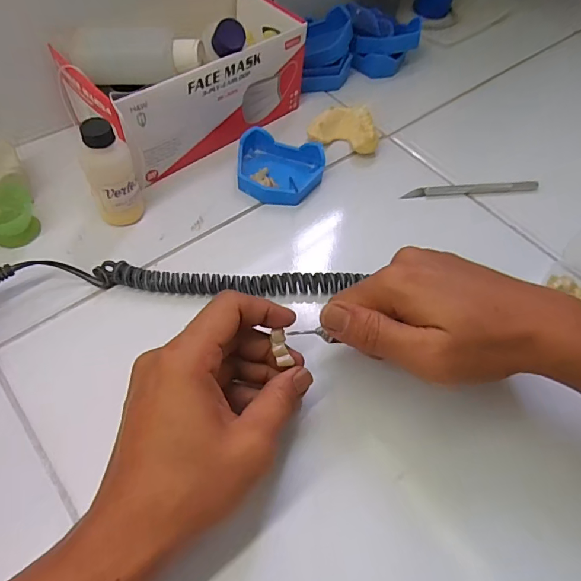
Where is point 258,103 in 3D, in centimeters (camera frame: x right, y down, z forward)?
(-3.1, -18.0, 42.3)

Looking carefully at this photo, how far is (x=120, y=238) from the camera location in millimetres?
358

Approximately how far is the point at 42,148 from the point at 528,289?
15.96 inches

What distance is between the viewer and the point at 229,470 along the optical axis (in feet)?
0.690

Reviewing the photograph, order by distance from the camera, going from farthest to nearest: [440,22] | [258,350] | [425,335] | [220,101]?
1. [440,22]
2. [220,101]
3. [258,350]
4. [425,335]

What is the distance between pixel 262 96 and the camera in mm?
421

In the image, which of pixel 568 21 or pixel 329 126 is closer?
pixel 329 126

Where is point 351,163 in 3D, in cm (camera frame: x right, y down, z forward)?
(6.1, -12.7, 44.0)

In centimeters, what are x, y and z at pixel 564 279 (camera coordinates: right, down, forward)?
(22.6, -0.9, 36.4)

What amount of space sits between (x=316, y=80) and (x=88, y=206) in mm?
274

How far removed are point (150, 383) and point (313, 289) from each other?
158mm

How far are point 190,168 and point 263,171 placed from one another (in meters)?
0.069

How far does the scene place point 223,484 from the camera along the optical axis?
207 mm

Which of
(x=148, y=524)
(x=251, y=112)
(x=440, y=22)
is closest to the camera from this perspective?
(x=148, y=524)

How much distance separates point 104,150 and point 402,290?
232mm

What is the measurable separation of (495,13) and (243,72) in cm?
44.4

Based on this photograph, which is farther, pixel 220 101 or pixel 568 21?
pixel 568 21

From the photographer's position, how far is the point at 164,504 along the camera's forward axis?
19.6 cm

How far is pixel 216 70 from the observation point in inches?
14.34

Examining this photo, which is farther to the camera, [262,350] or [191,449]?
[262,350]

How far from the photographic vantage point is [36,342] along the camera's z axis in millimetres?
306

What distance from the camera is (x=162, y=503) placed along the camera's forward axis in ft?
0.642

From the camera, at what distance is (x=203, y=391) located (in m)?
0.222
